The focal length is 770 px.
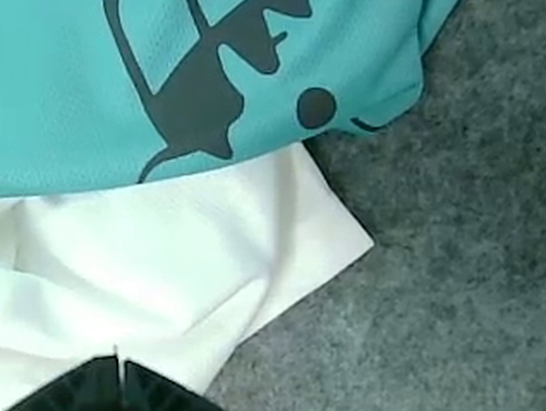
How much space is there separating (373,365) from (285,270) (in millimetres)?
39

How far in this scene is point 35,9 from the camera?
180 mm

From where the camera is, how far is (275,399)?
0.219 meters

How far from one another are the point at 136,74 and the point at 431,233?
92mm

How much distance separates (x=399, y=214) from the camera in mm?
218

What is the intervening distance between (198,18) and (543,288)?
0.117m

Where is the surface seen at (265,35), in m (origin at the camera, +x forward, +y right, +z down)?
(0.182, -0.002, -0.039)

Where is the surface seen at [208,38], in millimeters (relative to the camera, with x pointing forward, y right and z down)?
(182, -15, -39)

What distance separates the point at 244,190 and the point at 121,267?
36mm

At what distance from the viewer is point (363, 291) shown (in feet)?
0.718

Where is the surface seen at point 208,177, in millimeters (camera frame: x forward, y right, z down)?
(191, -16, -7)

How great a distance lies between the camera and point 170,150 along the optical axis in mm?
182

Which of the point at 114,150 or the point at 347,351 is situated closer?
the point at 114,150

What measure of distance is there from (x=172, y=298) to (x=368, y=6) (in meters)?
0.081

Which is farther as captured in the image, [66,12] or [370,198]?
[370,198]

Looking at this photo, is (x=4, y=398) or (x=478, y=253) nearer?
(x=4, y=398)

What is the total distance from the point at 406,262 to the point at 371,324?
1.9 centimetres

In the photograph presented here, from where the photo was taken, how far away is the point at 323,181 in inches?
8.35

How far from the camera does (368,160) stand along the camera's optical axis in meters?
0.217

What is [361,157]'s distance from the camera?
0.712 feet

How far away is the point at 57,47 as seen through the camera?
0.180 m
